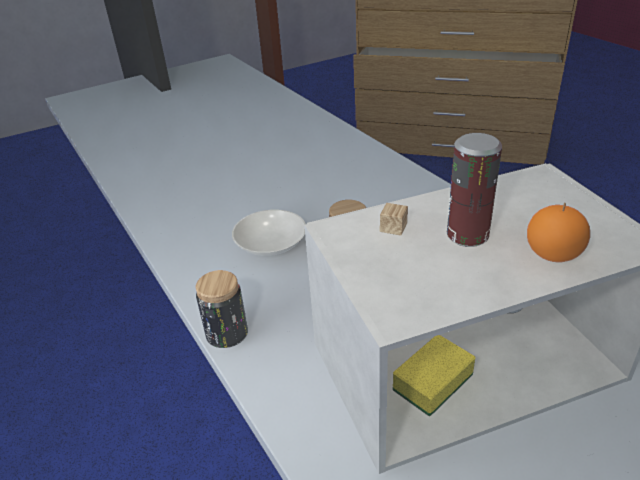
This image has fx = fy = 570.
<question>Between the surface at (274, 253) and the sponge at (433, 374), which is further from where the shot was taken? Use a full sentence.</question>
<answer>When the sponge at (433, 374) and the surface at (274, 253) are compared by camera distance, the farther is the surface at (274, 253).</answer>
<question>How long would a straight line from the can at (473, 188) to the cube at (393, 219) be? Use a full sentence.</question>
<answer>The Euclidean distance from the can at (473, 188) to the cube at (393, 219) measures 11.4 cm.</answer>
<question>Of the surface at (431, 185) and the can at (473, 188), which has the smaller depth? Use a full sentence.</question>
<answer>Of the surface at (431, 185) and the can at (473, 188), the lower depth value goes to the can at (473, 188).</answer>
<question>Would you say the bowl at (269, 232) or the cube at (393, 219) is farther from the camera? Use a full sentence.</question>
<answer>In terms of distance to the camera, between the bowl at (269, 232) and the cube at (393, 219) the larger belongs to the bowl.</answer>
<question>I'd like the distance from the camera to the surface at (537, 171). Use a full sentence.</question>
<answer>From where the picture was taken, the surface at (537, 171) is about 85.8 cm away.</answer>
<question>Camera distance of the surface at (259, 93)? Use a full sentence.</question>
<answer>By my estimate, the surface at (259, 93) is 178.0 cm from the camera.</answer>
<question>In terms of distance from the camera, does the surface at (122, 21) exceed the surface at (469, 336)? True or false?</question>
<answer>true</answer>
